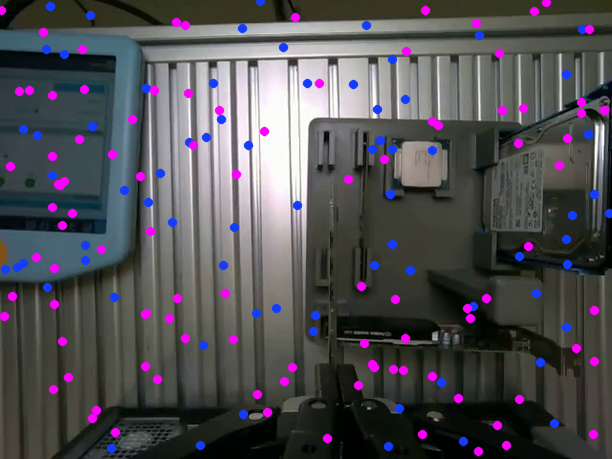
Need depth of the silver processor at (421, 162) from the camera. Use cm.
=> About 34.9 centimetres
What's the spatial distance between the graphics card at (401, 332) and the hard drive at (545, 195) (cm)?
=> About 14.3 centimetres
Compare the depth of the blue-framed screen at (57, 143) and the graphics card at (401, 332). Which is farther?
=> The blue-framed screen
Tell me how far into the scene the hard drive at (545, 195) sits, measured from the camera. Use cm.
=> About 26.1 centimetres
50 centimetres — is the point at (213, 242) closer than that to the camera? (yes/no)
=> Yes
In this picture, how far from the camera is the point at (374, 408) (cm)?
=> About 10.6 centimetres
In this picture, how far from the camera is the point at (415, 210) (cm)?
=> About 36.3 centimetres
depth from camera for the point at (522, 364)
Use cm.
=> About 37.2 centimetres
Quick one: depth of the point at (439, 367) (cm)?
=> About 37.3 centimetres
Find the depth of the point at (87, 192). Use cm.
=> About 34.1 centimetres
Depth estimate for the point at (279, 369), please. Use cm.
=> About 37.5 centimetres
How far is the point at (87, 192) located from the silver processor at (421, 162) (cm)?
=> About 30.9 centimetres
